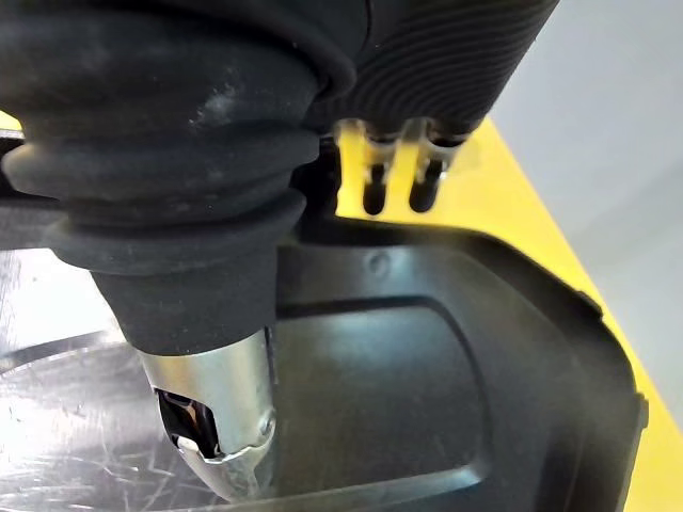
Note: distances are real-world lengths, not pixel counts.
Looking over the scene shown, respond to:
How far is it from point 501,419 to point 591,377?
0.045 m

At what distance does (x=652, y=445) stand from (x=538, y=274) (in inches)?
4.93

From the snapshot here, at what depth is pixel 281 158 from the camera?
0.056 metres

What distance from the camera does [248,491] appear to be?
0.087 metres

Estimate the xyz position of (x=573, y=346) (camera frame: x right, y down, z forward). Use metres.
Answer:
(0.116, 0.038, 0.156)

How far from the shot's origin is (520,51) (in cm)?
7.0

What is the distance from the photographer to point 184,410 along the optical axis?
6.9cm

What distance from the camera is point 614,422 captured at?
0.434ft

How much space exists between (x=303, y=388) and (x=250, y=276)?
0.098 meters

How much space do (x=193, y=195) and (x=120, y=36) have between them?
21mm

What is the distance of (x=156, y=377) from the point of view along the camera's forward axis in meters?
0.067

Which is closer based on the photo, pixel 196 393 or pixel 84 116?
pixel 84 116

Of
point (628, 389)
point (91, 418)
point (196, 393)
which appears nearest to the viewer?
point (196, 393)

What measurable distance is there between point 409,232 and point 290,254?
0.063 m

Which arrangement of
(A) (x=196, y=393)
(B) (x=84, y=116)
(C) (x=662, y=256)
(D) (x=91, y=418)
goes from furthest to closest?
(C) (x=662, y=256) → (D) (x=91, y=418) → (A) (x=196, y=393) → (B) (x=84, y=116)

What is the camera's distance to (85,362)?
3.95 inches

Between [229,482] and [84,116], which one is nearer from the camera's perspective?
[84,116]

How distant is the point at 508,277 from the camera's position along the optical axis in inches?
6.72

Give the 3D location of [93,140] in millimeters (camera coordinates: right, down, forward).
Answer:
(-35, -19, 47)

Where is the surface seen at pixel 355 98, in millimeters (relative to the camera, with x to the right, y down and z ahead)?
(5, -42, 80)

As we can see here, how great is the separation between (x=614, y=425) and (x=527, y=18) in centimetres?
15.5

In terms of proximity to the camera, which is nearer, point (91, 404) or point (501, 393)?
point (91, 404)

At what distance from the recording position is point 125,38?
4.0 cm
